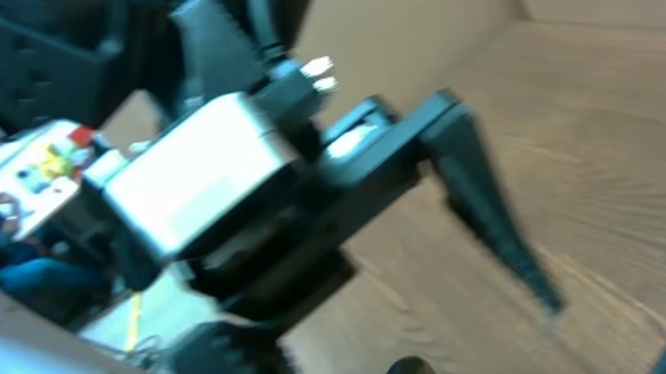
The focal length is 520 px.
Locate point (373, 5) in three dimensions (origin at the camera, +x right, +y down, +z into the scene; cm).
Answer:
(7.6, -33.0, 97.4)

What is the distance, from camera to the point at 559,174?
2.048 feet

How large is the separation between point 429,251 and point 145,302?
9.808 ft

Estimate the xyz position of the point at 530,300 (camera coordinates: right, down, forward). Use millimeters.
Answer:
(204, 117, 511)

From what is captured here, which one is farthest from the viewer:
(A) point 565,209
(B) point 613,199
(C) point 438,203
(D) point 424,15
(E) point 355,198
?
(D) point 424,15

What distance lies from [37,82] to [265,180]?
0.14 metres

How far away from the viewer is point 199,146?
0.438 ft

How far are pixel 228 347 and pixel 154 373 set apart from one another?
11.90 inches

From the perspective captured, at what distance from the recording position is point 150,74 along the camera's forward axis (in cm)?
24.4

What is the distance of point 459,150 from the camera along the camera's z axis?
6.98 inches

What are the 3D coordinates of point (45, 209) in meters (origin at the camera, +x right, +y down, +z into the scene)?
(-1.696, 0.143, 3.323)

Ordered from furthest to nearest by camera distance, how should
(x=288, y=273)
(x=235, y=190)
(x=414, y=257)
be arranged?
(x=414, y=257), (x=288, y=273), (x=235, y=190)

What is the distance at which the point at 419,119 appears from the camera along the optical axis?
18.4 cm

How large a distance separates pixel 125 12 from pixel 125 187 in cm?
11.5

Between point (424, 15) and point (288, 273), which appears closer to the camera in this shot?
point (288, 273)

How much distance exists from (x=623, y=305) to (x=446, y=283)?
0.21m

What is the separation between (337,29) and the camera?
3.183 ft

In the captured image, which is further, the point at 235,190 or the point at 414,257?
the point at 414,257

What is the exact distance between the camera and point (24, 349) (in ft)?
1.28

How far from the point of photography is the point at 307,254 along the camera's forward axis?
20.8 cm

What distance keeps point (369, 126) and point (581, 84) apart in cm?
66.4

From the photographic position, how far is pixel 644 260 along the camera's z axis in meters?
0.46

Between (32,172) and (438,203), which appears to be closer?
(438,203)
